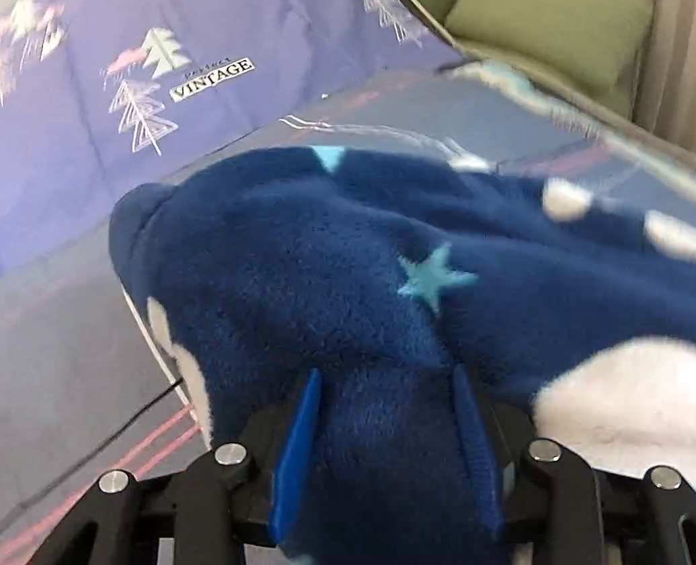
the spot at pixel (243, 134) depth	0.639 m
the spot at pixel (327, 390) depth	0.111 m
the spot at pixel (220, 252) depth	0.144 m
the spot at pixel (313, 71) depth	0.713 m
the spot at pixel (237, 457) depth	0.077 m
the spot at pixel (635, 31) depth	0.640 m
